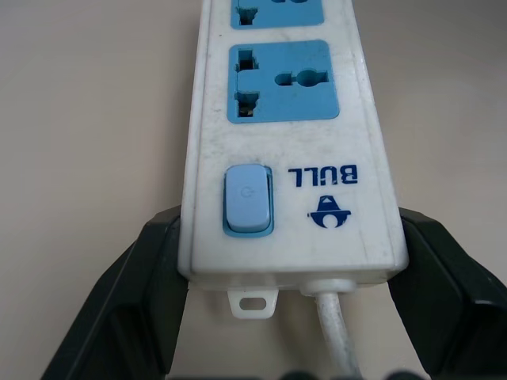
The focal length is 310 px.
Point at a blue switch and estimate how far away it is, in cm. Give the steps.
Position in the image: (247, 199)
Opposite edges: (248, 165), (248, 236)
Apparent size = 236 - 165 = 71 px
Actual size: about 1.8 cm
Distance from the camera = focal length * actual size / apparent size = 310 * 1.8 / 71 = 7.9 cm
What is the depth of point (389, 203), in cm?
7.9
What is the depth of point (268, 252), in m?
0.075
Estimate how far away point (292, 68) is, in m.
0.099
